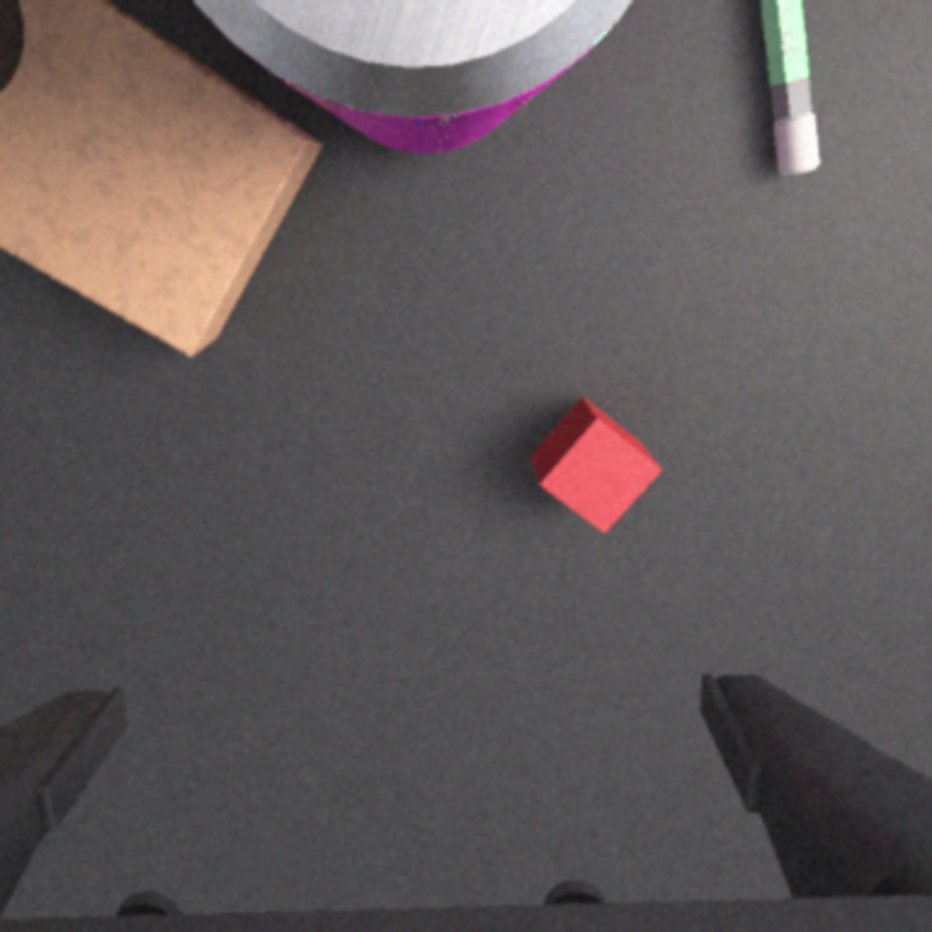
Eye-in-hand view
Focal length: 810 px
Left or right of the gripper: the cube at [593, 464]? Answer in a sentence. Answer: To reach the cube at [593, 464], the hand has to go right.
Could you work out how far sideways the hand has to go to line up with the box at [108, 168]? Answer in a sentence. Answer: Centering the tool tip on the box at [108, 168] calls for a sideways translation of 7.0 cm to the left.
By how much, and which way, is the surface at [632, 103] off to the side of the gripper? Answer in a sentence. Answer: The left/right gap between the gripper fingers and the surface at [632, 103] measures 4.9 cm to the right.
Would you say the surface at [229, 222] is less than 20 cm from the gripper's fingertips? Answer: yes
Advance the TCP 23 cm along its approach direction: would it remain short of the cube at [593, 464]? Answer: no
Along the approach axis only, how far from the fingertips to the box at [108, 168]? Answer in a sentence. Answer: Along the gripper's pointing direction, the box at [108, 168] lies ahead of the fingertips by 8.5 cm.
